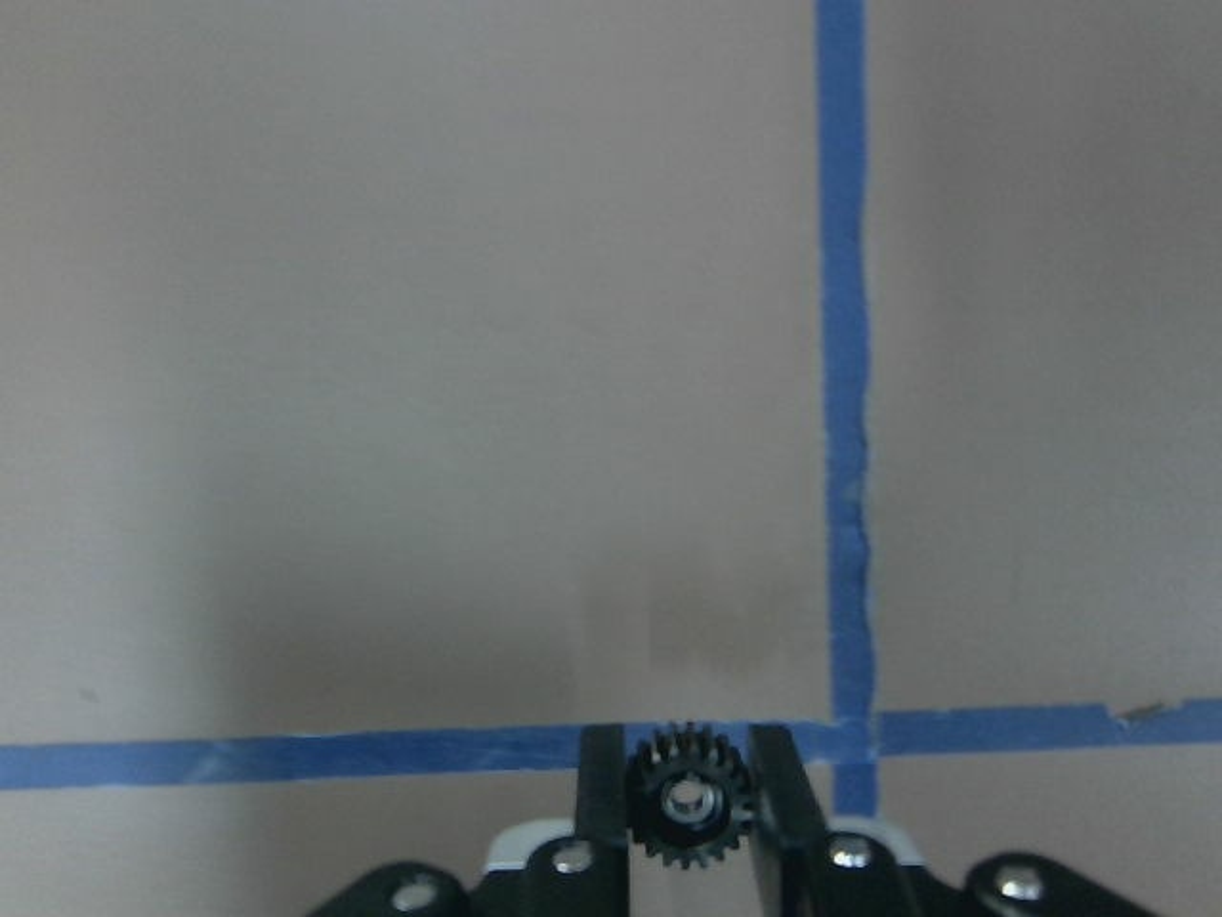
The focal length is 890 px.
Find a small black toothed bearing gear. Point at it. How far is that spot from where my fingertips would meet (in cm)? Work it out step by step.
Where the fingertips would meet: at (684, 779), depth: about 16.0 cm
Small black toothed bearing gear: at (690, 782), depth: about 14.0 cm
Ahead = object depth - fingertip depth = 14.0 - 16.0 = -2.0 cm
Right of the fingertips: about -0.1 cm
Down from the fingertips: about -0.7 cm
Distance = sqrt(ahead^2 + right^2 + down^2) = sqrt((-2.0)^2 + (-0.1)^2 + (-0.7)^2) = 2.1 cm
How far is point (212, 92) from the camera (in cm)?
17.8
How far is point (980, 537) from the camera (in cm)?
18.7
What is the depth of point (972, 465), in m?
0.185
